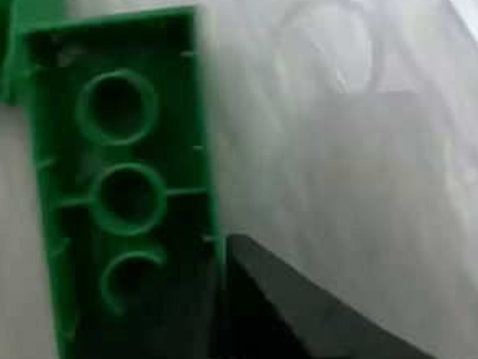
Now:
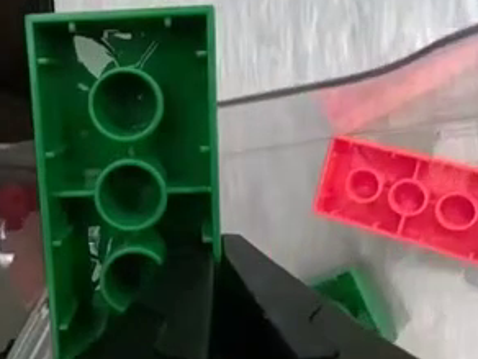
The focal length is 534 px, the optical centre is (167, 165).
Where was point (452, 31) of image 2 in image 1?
out of view
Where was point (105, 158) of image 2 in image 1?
moved
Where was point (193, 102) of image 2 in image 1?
moved
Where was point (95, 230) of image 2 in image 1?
moved
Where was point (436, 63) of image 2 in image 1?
out of view
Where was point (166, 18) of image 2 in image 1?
moved
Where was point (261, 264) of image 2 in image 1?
on the gripper
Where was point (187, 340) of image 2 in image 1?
on the gripper
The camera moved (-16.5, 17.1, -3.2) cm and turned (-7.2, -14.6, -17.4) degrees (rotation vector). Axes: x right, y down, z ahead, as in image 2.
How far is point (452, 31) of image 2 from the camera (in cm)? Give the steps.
Same point in image 1: out of view, so can't triangulate
Estimated depth ≈ 20.8 cm
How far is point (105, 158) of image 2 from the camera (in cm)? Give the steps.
Same point in image 1: it moved, so can't triangulate
Estimated depth ≈ 10.7 cm
